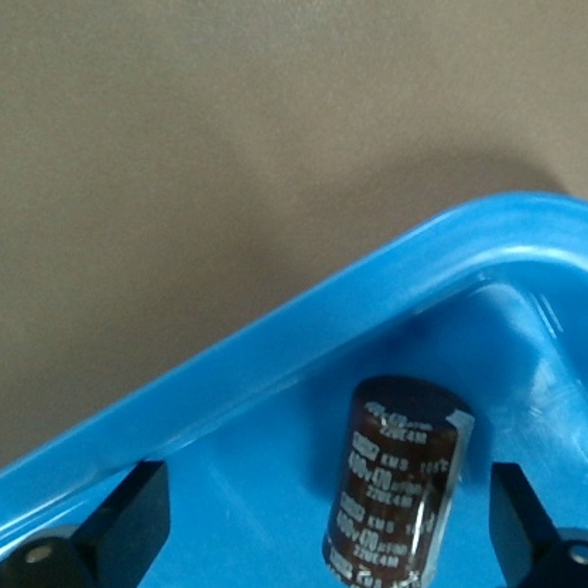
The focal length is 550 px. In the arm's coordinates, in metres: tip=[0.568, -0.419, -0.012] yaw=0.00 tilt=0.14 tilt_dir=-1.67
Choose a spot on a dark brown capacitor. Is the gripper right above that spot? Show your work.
Dark brown capacitor: at (395, 508)
Spot straight below the gripper: (329, 493)
Gap right in the picture ~ 0.019 m
Gap up in the picture ~ 0.018 m, ignoring height (the point only appears below the landing spot because of the viewpoint)
Picture right, in the arm's axes = (cos(yaw), sin(yaw)) = (cos(0.00), sin(0.00)) = (1.000, 0.000)
Picture up, in the arm's axes = (-sin(yaw), cos(yaw)) = (0.000, 1.000)
Move = gap right * picture right + gap up * picture up = 0.019 * (1.000, 0.000) + 0.018 * (0.000, 1.000) = (0.019, 0.018) m
Goal = tip + move = (0.568, -0.419) + (0.019, 0.018) = (0.587, -0.401) m
Distance to move = sqrt(0.019**2 + 0.018**2) = 0.026 m
Lined up (within 0.02 m)? 0.026 >= 0.02, so no
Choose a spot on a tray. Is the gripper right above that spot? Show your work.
Tray: at (331, 322)
Spot straight below the gripper: (329, 493)
Gap right in the picture ~ 0.005 m
Gap up in the picture ~ 0.064 m
Picture right, in the arm's axes = (cos(yaw), sin(yaw)) = (cos(0.00), sin(0.00)) = (1.000, 0.000)
Picture up, in the arm's axes = (-sin(yaw), cos(yaw)) = (0.000, 1.000)
Move = gap right * picture right + gap up * picture up = 0.005 * (1.000, 0.000) + 0.064 * (0.000, 1.000) = (0.005, 0.064) m
Goal = tip + move = (0.568, -0.419) + (0.005, 0.064) = (0.573, -0.355) m
Distance to move = sqrt(0.005**2 + 0.064**2) = 0.064 m
Lined up (within 0.02 m)? 0.064 >= 0.02, so no
